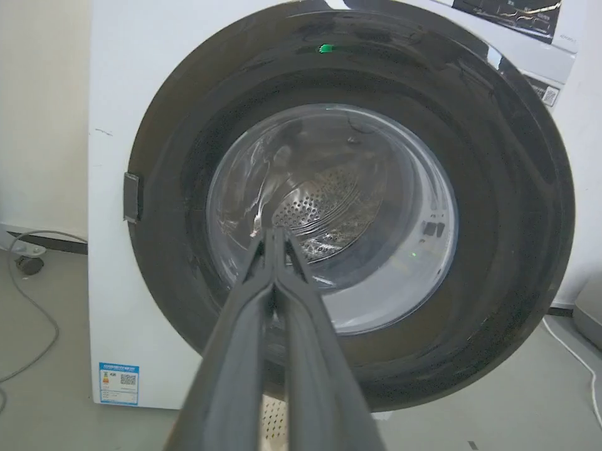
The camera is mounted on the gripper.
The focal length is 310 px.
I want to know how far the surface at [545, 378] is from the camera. 101.5 cm
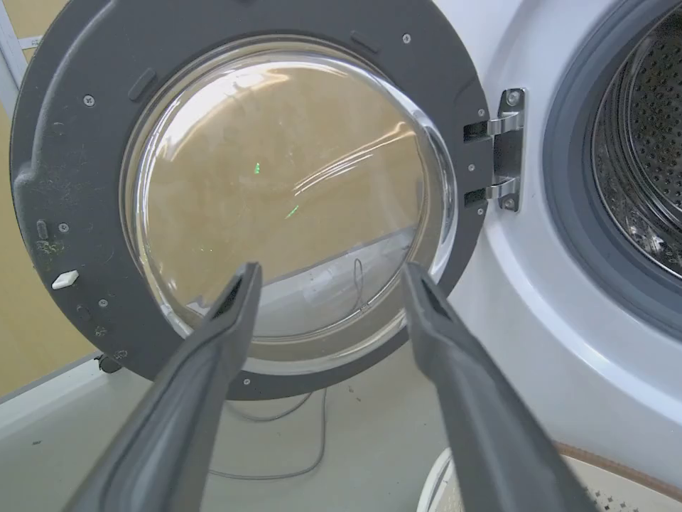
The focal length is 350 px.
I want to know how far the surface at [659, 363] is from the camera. 37.0 cm
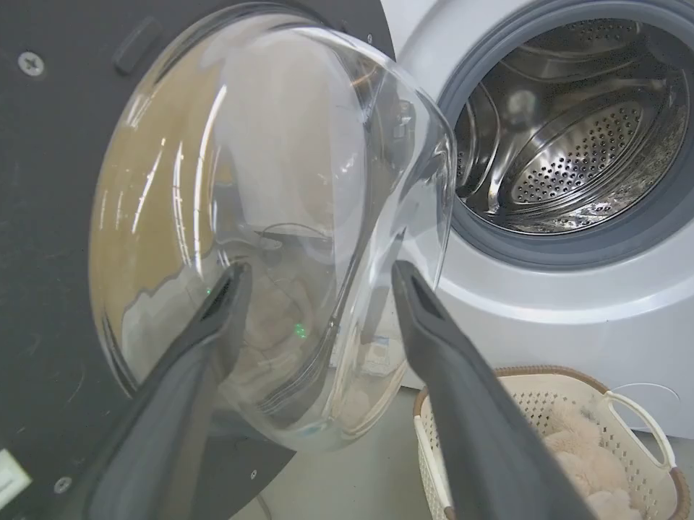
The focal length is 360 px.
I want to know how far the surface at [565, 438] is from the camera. 52.0 cm
